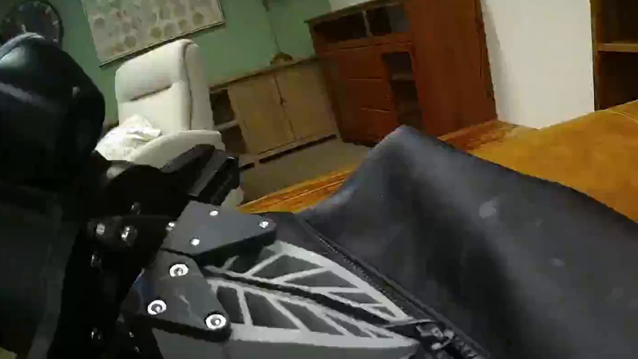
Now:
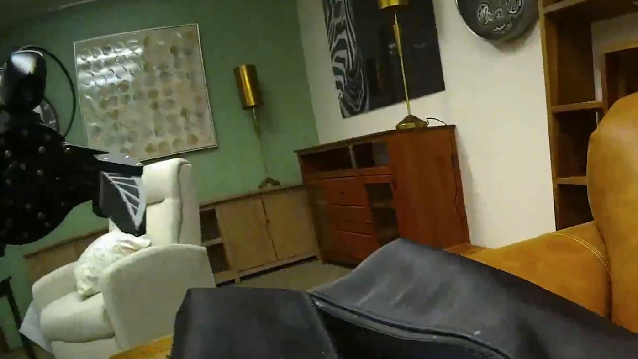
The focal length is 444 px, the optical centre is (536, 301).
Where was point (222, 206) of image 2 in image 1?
[233, 87]
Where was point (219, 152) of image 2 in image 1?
[226, 29]
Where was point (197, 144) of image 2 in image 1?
[202, 22]
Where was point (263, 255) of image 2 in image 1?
[281, 136]
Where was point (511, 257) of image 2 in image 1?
[559, 142]
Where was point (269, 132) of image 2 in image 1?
[277, 3]
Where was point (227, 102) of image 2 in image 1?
out of view
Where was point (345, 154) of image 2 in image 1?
[359, 20]
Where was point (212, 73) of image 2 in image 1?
out of view
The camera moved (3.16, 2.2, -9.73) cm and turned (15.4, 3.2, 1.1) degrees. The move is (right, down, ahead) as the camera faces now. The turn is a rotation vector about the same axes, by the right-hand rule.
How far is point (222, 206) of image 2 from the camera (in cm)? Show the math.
Match in image 1: (233, 87)
Lens distortion: too large to triangulate
Estimated depth ≈ 329.4 cm
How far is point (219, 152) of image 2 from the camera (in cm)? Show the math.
Match in image 1: (226, 29)
Lens distortion: too large to triangulate
Estimated depth ≈ 344.2 cm
